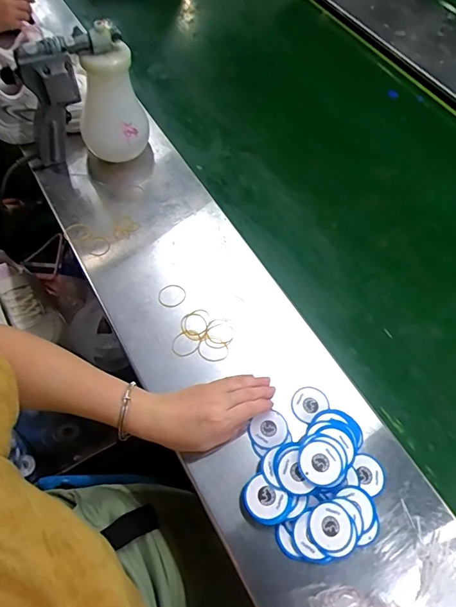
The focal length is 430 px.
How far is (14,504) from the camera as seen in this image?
284 millimetres

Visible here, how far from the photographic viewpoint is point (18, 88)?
1.898 feet

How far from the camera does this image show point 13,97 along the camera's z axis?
0.612m

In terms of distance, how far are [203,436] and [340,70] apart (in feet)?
2.566

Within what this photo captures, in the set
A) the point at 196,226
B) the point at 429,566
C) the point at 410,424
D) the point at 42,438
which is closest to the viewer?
the point at 429,566

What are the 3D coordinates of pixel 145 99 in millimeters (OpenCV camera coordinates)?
(-155, -383, 799)

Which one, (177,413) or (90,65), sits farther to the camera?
(90,65)

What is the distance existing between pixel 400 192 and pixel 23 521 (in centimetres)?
74.8

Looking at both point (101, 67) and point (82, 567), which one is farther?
point (101, 67)

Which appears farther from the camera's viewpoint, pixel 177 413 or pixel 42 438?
pixel 42 438

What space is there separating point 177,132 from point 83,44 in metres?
0.329

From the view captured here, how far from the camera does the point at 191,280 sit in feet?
1.993

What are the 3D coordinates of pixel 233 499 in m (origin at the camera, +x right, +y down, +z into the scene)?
(0.006, 0.215, 0.468)

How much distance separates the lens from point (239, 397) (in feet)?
1.607

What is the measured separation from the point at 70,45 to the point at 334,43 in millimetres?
571

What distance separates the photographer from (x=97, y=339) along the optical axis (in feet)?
2.747

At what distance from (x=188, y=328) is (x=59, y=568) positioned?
32.0 cm

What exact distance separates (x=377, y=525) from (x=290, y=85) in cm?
81.9

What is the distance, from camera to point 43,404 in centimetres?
43.8

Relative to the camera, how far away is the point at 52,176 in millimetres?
684

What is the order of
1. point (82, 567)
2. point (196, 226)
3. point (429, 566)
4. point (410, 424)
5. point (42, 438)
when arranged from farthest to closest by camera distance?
point (42, 438) > point (196, 226) > point (410, 424) > point (429, 566) > point (82, 567)

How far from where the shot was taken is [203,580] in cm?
55.0

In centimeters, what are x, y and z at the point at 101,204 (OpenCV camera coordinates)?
(-20.0, -15.7, 67.6)
